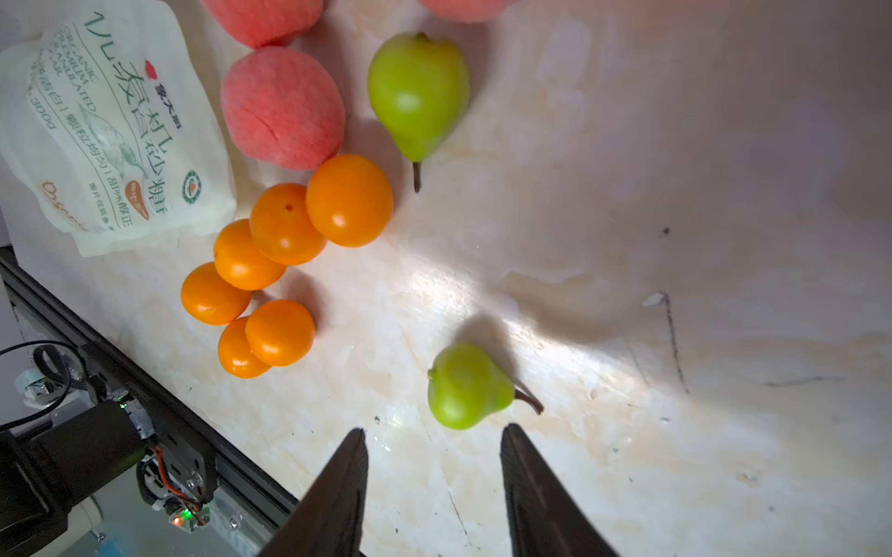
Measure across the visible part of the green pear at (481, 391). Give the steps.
Actual size ≈ 2.8 cm
Edge pixels: (448, 427), (502, 370)
Size in the image = √((502 − 448)² + (427 − 370)²) = 79 px
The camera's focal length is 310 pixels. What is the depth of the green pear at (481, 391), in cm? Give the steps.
Distance from the camera = focal length × actual size ÷ size in the image = 310 × 2.8 ÷ 79 = 11.0 cm
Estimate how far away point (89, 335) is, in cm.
32.8
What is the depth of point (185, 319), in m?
0.235
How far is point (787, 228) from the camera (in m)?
0.084
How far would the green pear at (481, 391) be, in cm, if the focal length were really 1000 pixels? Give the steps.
Distance from the camera = focal length × actual size ÷ size in the image = 1000 × 2.8 ÷ 79 = 35.4 cm
